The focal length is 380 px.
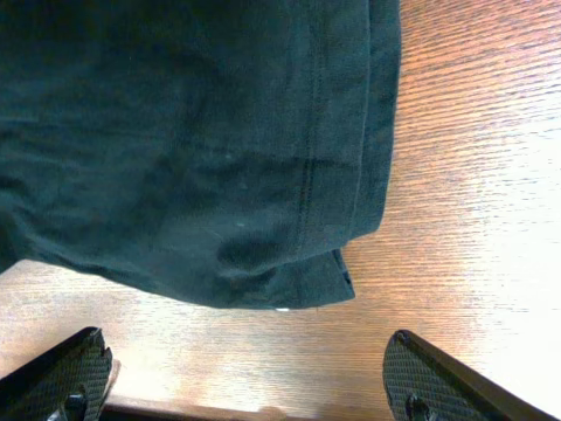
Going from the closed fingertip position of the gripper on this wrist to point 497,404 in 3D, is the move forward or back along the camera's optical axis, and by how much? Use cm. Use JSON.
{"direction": "back", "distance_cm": 3.2}

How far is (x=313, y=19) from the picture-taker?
15.2 cm

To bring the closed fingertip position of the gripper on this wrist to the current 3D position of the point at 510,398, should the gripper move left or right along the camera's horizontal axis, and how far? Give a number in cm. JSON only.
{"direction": "right", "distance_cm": 4.6}

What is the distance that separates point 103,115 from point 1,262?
0.534 ft

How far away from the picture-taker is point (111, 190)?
22.2 centimetres

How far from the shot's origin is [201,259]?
8.83 inches

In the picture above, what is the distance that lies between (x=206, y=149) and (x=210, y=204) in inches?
1.19

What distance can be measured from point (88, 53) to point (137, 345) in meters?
0.224

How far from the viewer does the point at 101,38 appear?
17.8cm

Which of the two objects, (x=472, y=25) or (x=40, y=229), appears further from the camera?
(x=40, y=229)

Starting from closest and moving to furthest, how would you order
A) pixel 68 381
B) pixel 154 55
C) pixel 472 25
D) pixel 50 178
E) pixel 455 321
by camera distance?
pixel 68 381 < pixel 472 25 < pixel 154 55 < pixel 455 321 < pixel 50 178

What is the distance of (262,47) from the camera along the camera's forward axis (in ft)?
0.531

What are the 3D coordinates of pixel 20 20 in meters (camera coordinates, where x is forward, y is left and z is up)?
(0.183, 0.135, 0.099)

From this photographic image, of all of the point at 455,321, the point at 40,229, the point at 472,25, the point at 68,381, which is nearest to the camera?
the point at 68,381

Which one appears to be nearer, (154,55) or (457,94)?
(457,94)

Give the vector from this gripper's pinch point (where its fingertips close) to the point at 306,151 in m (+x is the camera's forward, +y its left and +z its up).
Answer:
(0.084, -0.021, 0.062)

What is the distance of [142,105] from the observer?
0.190 metres

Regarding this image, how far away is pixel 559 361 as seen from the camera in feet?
0.658

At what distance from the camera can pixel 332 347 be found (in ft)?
0.785

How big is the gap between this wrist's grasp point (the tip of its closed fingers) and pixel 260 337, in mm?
167

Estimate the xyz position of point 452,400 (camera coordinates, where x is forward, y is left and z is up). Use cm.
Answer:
(6.9, -3.0, -3.3)

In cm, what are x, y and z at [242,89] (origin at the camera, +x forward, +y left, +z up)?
(17.3, 1.8, 5.5)

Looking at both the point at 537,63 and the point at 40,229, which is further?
the point at 40,229

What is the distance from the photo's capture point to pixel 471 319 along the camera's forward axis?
20.2 cm

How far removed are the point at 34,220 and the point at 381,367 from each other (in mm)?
251

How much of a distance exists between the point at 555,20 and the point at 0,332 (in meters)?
0.480

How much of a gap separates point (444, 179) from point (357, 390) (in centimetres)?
15.5
